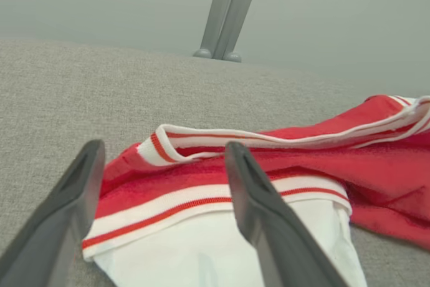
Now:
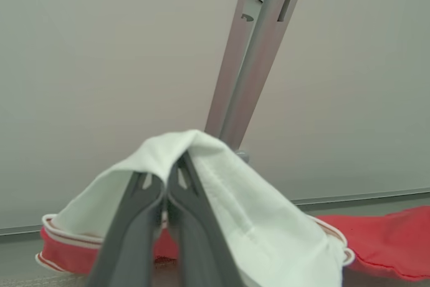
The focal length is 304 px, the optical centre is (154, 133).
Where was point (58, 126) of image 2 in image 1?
[92, 1]
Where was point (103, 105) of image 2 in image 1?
out of view
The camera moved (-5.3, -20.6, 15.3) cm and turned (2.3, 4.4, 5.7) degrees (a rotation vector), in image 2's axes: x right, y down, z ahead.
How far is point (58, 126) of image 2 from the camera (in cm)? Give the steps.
Same point in image 1: (92, 1)
Lens distortion: small
Without the rotation = (92, 1) rotated by (-2.3, -4.4, -5.7) degrees = (56, 21)
Shift in y = 21 - 126 = -105 px
Pixels from centre = 21 - 133 = -112 px
Depth = (focal length * move down - pixels from centre * move ahead) / shift = (304 * (-20.6) - (-112) * 15.3) / (-105) = (-6262.4 - (-1713.6)) / (-105) = -4548.8 / (-105) = 43.3 cm
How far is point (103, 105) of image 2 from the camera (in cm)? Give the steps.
Same point in image 1: out of view, so can't triangulate
Depth by eye: about 41.8 cm
